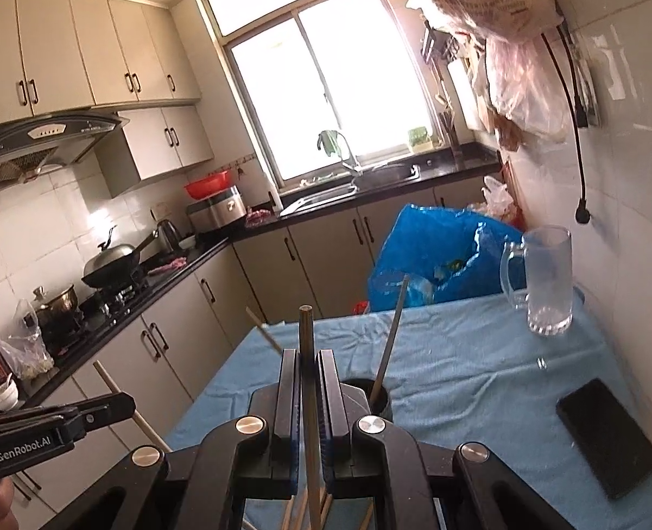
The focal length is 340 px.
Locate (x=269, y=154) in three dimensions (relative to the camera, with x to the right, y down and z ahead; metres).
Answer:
(-0.382, -0.766, 2.199)

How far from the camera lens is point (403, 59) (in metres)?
1.72

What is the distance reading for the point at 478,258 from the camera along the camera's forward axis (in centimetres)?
64.8

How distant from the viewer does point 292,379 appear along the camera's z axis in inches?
3.92

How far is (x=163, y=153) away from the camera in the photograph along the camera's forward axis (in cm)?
171.8

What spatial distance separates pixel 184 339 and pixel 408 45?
197.1cm

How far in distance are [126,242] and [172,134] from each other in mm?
718

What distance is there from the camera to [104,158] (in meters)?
1.53

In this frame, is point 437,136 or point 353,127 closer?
point 437,136

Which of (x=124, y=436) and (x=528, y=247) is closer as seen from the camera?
(x=528, y=247)

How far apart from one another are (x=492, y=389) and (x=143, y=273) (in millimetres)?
1567

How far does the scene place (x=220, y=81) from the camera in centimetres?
193.9

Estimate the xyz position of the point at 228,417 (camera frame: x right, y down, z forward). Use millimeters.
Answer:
(-161, 257, 501)

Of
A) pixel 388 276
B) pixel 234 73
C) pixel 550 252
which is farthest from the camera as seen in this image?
pixel 234 73

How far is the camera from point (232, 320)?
66.07 inches

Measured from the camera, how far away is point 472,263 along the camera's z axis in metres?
0.65

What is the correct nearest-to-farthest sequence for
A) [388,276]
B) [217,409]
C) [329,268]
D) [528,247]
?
[528,247] → [217,409] → [388,276] → [329,268]

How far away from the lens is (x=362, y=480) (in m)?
0.07

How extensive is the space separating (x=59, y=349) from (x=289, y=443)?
50.54 inches

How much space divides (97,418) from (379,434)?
176 millimetres

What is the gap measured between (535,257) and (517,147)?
2.294 ft

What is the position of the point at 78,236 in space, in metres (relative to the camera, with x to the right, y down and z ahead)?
(-1.285, -0.159, 1.393)

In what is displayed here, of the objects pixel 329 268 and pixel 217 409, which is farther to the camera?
pixel 329 268
